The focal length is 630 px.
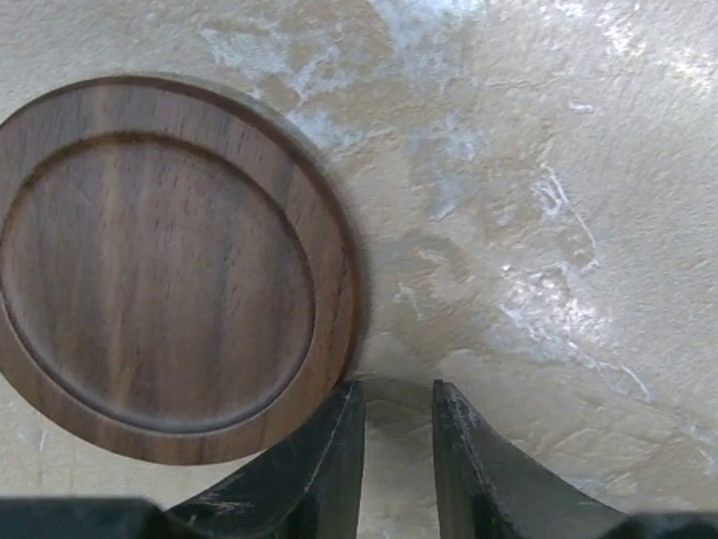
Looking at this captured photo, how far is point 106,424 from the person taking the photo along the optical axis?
15.7cm

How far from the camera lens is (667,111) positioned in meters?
0.126

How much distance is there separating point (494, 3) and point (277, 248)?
0.229 ft

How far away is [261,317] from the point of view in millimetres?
151

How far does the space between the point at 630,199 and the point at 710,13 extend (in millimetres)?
38

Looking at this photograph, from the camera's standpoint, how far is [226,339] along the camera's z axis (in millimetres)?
153

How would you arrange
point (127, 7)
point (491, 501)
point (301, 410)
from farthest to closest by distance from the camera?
point (301, 410), point (127, 7), point (491, 501)

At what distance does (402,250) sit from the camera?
140 mm

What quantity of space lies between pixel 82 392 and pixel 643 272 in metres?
0.136

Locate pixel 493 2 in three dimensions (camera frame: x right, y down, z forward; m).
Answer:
(0.026, -0.051, 0.123)

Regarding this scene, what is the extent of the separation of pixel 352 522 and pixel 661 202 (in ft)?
0.313

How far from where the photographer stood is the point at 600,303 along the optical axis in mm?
140

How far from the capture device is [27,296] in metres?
0.157

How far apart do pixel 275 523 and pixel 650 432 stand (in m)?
0.117

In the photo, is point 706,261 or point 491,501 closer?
point 491,501

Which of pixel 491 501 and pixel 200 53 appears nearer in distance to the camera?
pixel 491 501

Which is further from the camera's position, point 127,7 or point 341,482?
point 127,7

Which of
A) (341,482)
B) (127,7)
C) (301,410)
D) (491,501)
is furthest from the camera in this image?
(301,410)

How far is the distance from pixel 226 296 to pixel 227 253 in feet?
0.034

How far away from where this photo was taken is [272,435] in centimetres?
15.3

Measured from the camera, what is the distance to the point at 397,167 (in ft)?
0.442

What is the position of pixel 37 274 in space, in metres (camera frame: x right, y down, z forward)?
(-0.077, 0.001, 0.157)

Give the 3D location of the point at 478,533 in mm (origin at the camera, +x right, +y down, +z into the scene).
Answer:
(14, 31, 71)
